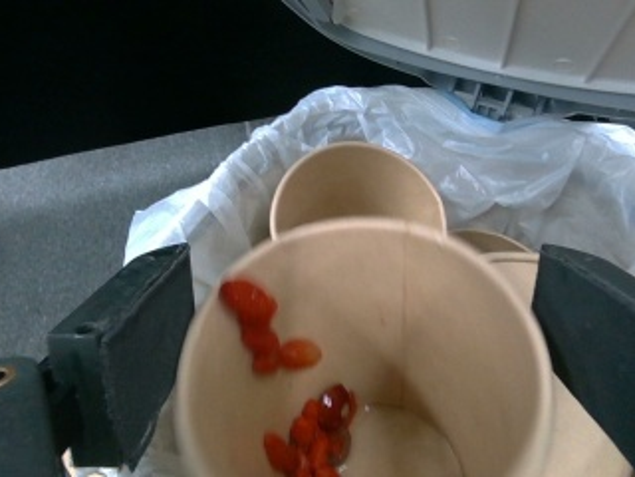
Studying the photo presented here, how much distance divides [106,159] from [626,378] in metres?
1.667

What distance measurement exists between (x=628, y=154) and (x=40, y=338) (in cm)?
125.9

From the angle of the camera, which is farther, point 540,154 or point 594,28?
point 540,154

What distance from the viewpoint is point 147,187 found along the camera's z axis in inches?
55.44

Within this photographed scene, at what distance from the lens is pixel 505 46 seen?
168mm

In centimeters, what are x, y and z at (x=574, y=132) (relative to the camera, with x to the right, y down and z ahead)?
(11.2, -4.6, 18.6)

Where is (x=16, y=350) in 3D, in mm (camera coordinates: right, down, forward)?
(-742, 277, 1069)

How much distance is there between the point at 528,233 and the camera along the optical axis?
21.4 centimetres

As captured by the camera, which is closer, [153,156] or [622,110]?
[622,110]

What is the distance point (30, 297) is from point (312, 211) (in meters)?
1.241

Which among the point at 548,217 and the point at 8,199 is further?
the point at 8,199

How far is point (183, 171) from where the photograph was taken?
144.3cm

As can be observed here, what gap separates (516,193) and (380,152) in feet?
0.217

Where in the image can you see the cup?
[362,358]

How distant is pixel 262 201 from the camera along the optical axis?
200mm

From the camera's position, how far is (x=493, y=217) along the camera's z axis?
0.209 metres

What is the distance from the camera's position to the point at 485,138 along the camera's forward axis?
0.191 m

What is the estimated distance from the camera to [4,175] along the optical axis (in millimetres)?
1495
